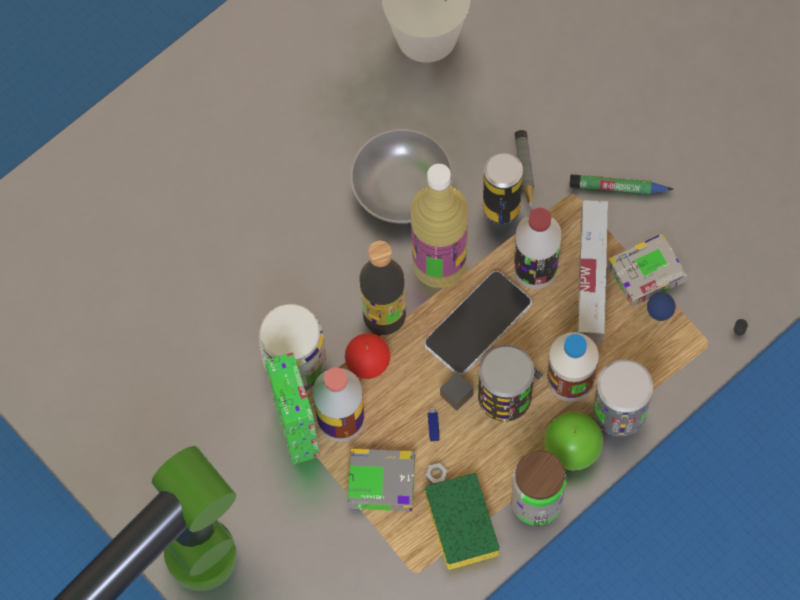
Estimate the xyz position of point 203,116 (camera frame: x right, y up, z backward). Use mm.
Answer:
(-283, 265, -3422)

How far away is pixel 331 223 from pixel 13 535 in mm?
942

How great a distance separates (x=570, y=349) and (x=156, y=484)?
58.8cm

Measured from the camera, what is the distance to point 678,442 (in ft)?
13.050

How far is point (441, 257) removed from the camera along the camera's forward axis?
3.213 meters

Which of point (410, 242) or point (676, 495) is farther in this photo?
point (676, 495)

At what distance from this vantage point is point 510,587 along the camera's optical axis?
12.770 feet

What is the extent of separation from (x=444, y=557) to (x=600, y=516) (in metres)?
0.816

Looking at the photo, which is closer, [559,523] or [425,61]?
[559,523]

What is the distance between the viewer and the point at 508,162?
3239 mm

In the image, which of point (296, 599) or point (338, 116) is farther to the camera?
point (338, 116)

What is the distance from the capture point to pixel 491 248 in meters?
3.339

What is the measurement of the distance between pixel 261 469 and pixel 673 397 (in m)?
0.572

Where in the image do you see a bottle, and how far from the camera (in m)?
[439, 230], 3.137 m

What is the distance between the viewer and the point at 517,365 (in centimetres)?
315.7

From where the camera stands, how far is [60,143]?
11.190 ft

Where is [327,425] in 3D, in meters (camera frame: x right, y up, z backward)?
(-0.097, -0.168, -3.184)

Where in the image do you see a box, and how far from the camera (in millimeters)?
(381, 479), 3189 millimeters

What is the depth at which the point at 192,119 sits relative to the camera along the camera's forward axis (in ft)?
11.223
